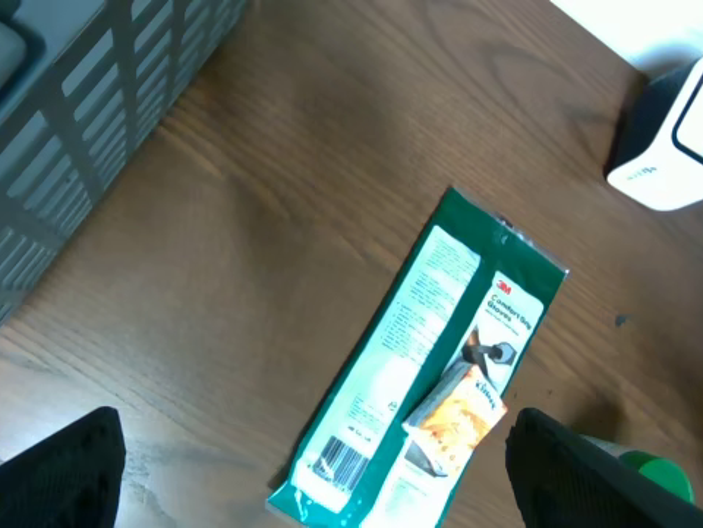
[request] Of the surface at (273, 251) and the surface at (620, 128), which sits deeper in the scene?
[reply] the surface at (620, 128)
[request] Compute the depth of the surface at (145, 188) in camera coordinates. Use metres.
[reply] 0.348 metres
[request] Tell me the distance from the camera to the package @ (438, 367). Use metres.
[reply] 0.397 metres
